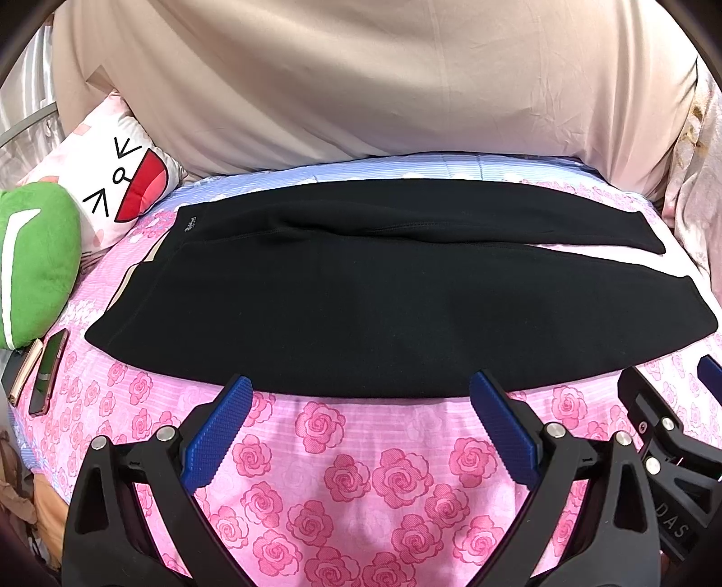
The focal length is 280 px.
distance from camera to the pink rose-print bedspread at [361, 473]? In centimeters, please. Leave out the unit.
15.1

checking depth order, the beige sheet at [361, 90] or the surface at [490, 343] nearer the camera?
surface at [490, 343]

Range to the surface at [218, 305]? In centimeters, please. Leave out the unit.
25.6

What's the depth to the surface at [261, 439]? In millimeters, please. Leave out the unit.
171

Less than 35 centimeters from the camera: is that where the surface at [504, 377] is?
Yes.

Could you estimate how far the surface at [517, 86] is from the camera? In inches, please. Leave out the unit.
11.7

